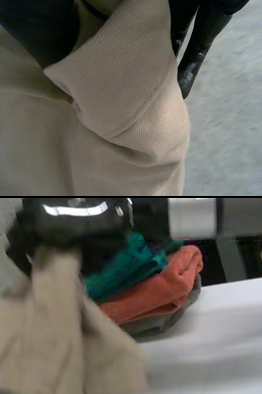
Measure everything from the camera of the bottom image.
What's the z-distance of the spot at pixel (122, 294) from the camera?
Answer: 61.7cm
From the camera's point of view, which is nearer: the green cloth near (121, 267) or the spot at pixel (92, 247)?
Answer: the spot at pixel (92, 247)
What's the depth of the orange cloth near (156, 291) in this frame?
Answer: 59.1cm
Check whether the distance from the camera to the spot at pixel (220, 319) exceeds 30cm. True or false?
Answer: true
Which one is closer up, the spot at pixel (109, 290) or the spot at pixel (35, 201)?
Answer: the spot at pixel (35, 201)
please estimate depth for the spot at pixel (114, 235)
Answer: 35.8cm
